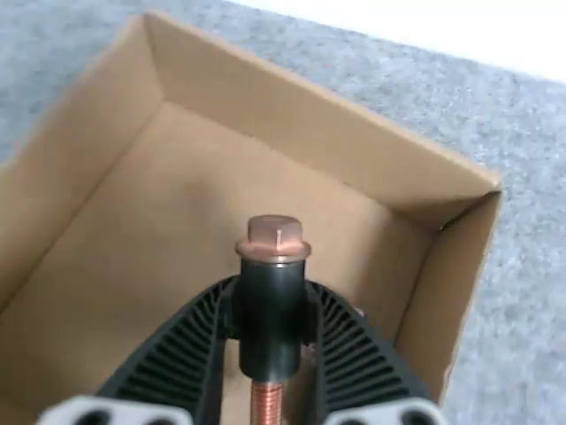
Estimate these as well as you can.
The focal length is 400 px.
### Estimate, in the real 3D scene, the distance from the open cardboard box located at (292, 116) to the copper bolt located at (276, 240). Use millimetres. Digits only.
91

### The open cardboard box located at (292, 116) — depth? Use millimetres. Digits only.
183

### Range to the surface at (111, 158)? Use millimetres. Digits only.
193

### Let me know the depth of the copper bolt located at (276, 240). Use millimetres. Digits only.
109

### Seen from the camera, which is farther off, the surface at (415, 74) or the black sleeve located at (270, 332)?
surface at (415, 74)

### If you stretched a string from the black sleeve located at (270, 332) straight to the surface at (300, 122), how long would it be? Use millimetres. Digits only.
107

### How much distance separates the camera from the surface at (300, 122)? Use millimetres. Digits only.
184

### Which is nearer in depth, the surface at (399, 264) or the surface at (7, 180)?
surface at (7, 180)

